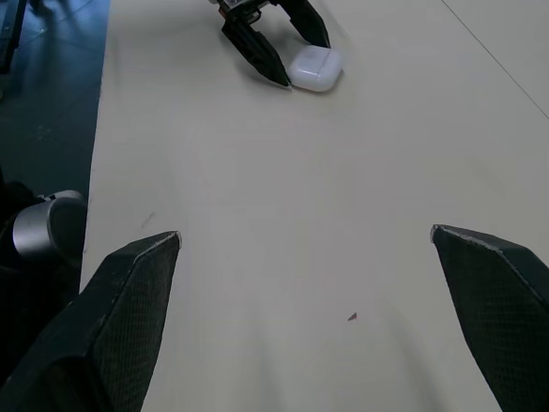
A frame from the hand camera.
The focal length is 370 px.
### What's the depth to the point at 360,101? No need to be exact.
~331 millimeters

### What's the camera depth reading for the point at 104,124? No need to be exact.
~323 millimeters

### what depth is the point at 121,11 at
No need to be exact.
~414 millimeters

